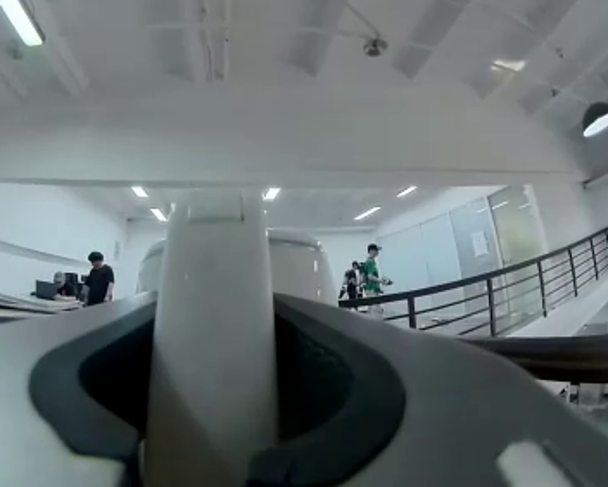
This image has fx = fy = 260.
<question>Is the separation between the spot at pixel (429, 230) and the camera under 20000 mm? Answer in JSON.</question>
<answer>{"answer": true}</answer>
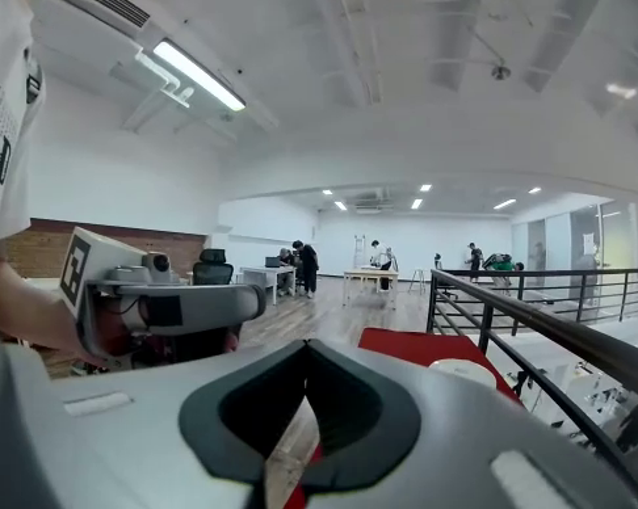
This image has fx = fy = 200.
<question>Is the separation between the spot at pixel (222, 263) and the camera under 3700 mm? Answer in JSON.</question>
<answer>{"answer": true}</answer>
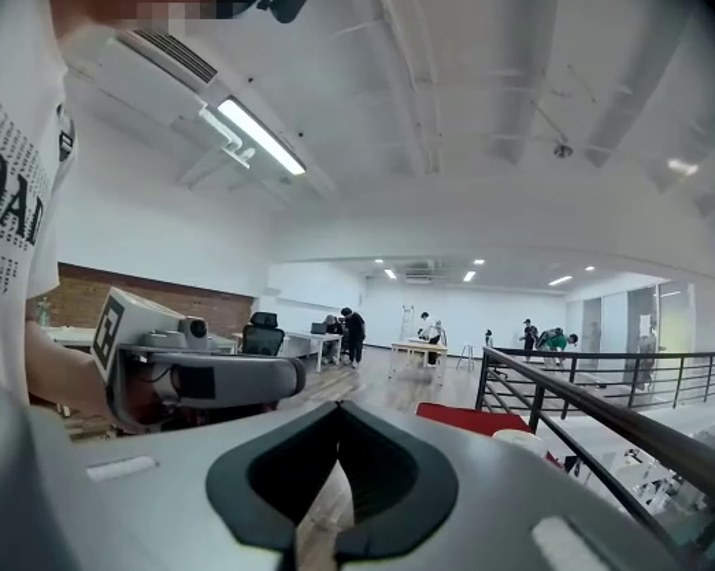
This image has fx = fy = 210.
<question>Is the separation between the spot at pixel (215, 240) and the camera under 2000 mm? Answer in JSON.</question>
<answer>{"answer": false}</answer>
